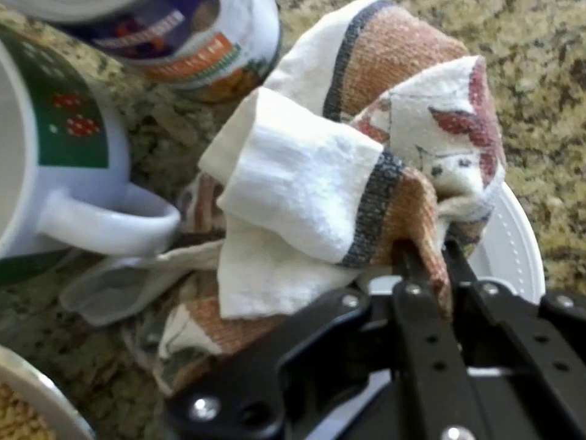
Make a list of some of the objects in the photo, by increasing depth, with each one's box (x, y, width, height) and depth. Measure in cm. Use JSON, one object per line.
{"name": "food can", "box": [4, 0, 276, 103], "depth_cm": 17.1}
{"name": "white plate", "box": [308, 183, 237, 257], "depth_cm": 21.2}

